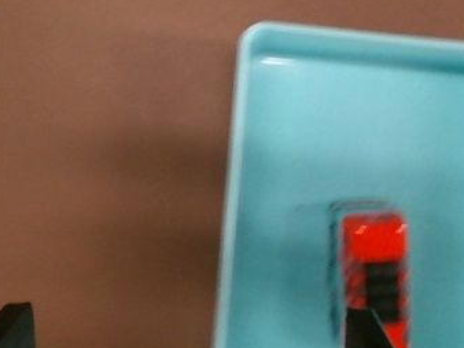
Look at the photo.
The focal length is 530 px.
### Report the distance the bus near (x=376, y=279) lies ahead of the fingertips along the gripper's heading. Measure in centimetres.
20.7

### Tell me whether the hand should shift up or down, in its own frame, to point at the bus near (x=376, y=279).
down

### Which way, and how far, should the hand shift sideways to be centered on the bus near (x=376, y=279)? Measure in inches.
4.6 right

